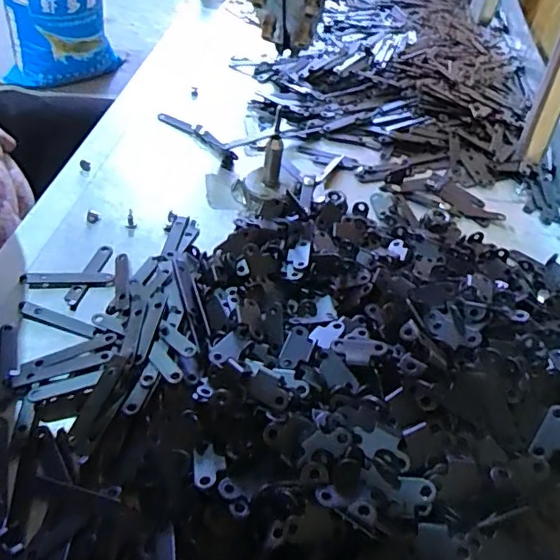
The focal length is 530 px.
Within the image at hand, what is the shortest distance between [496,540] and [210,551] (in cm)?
11.5

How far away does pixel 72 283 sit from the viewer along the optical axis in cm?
32.1

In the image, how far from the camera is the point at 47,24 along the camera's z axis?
1796mm

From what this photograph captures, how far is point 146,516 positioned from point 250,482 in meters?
0.047

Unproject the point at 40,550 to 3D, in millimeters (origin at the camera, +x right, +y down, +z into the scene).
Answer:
(-97, 110, 212)

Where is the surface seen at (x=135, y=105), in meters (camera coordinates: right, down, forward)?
(-0.125, -0.151, 0.468)

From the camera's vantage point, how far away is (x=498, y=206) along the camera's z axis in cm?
43.4

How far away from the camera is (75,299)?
12.32 inches

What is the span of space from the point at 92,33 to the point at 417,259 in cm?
191.3

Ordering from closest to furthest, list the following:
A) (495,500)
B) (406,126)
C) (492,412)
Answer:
1. (495,500)
2. (492,412)
3. (406,126)

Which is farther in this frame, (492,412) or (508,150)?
(508,150)

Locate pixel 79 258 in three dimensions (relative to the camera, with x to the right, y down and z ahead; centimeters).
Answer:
(-12.6, -1.3, 33.6)

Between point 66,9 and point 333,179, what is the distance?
1.755 metres

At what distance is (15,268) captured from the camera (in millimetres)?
325

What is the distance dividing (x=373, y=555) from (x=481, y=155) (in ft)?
1.230

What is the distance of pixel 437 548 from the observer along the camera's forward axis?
208mm

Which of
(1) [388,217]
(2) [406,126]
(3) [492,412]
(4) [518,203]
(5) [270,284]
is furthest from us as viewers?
(2) [406,126]

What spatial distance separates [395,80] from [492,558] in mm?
452

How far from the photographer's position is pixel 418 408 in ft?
0.804

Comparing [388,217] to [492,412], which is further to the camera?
[388,217]

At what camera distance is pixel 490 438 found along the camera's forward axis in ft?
0.773

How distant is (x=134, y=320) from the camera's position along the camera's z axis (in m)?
0.294

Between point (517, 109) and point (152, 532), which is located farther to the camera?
point (517, 109)
